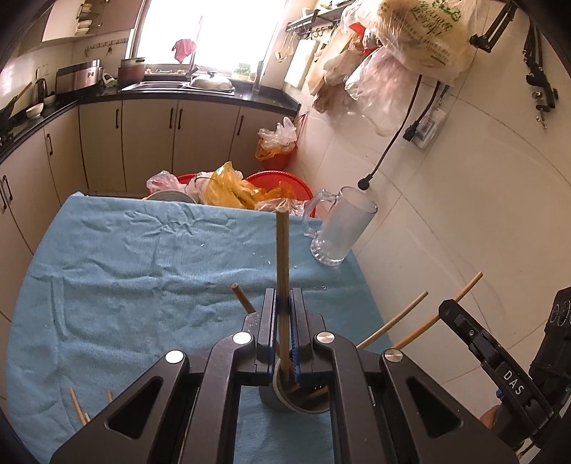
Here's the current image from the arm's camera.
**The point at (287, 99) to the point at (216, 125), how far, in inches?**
Around 22 inches.

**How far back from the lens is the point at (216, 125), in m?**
Around 1.12 metres.

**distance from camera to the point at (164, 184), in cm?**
Around 71 centimetres.

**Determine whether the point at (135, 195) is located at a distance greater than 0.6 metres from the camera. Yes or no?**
Yes.

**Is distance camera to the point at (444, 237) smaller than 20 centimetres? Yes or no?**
No.

